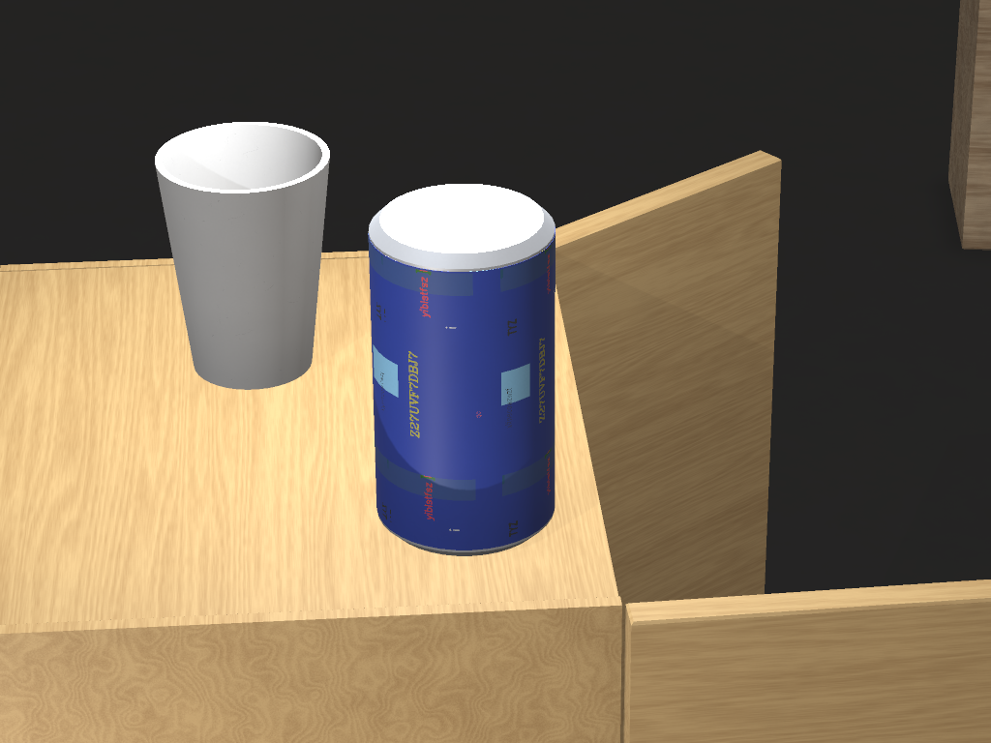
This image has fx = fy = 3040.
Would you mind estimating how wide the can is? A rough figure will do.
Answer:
It measures about 6 centimeters.
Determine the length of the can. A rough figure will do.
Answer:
Looks like 13 centimeters.
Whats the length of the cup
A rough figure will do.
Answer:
Best guess, 11 centimeters.
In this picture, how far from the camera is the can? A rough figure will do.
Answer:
Close to 106 centimeters.
